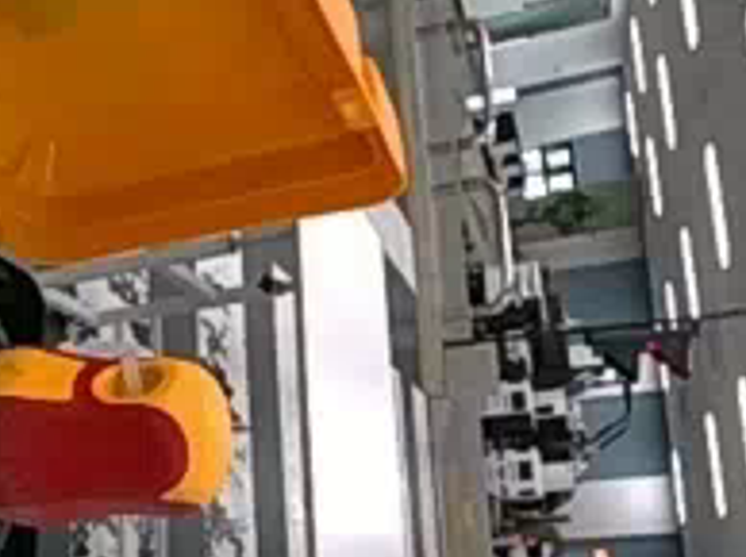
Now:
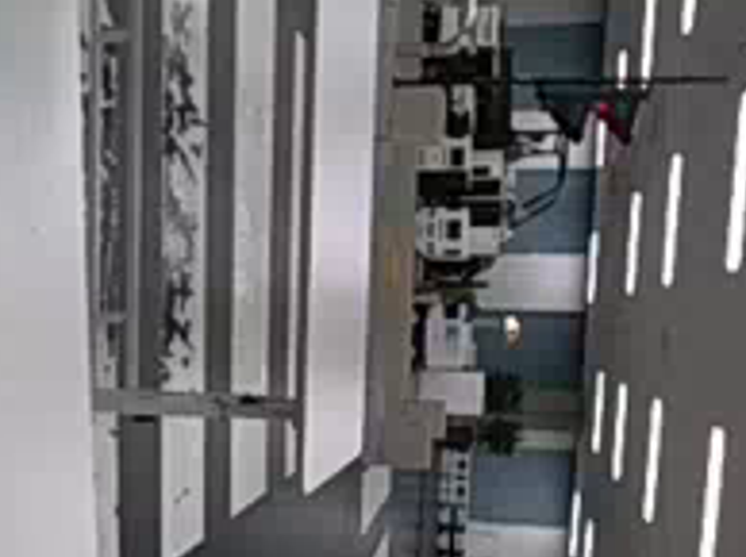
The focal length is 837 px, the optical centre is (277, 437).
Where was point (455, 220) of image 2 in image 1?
[525, 461]
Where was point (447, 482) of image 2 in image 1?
out of view
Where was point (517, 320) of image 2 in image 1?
[606, 553]
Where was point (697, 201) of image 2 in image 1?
out of view
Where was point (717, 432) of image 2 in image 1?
out of view
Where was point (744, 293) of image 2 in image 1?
out of view
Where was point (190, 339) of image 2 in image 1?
out of view
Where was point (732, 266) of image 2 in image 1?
out of view
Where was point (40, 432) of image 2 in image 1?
out of view
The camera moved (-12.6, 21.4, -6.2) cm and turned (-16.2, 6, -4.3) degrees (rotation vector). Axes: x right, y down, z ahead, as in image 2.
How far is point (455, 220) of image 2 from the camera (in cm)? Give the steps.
Same point in image 1: (525, 461)
Lens distortion: small
Without the rotation = (525, 461) rotated by (16.2, -6, 4.3) degrees = (444, 238)
Shift in y = 238 − 220 = 18 px
Pixels from centre = 238 − 437 = -199 px
Depth = (focal length × move down − pixels from centre × move ahead) / shift = (837 × 21.4 − (-199) × (-6.2)) / 18 = (17911.8 − 1233.8) / 18 = 16678 / 18 = 926.6 cm
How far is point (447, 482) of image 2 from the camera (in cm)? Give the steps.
Same point in image 1: out of view, so can't triangulate
Depth ≈ 1273.4 cm
